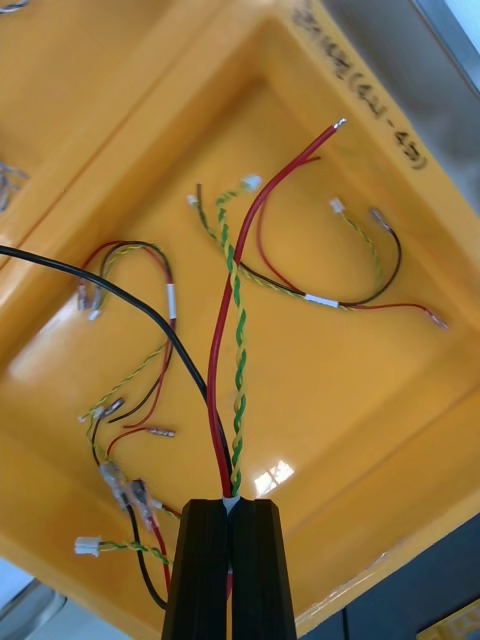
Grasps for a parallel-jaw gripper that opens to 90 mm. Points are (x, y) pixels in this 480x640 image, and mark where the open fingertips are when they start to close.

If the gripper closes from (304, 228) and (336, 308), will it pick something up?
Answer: No

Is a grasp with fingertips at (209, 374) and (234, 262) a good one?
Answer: Yes

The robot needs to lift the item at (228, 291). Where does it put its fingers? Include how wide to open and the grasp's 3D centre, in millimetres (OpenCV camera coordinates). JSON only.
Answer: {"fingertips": [[179, 301], [262, 322]], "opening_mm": 42, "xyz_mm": [-5, -4, 197]}

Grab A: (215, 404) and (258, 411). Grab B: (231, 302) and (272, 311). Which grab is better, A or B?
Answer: A

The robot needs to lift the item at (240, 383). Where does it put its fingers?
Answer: [[219, 403], [251, 391]]

